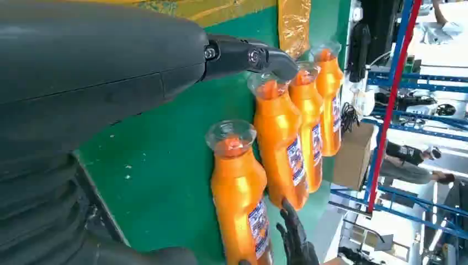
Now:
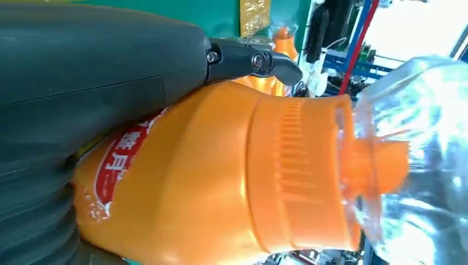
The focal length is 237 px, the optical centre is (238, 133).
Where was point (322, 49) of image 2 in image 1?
[366, 67]
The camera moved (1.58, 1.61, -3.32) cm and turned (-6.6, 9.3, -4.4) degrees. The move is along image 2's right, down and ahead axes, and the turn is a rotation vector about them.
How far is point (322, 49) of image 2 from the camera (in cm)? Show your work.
Same point in image 1: (366, 67)
Lens distortion: small
Corrected for the turn = (366, 67) rotated by (6.6, -9.3, 4.4) degrees = (329, 51)
Parallax in x = 329 - 322 = 7 px, too small to triangulate
Depth ~ 84.5 cm
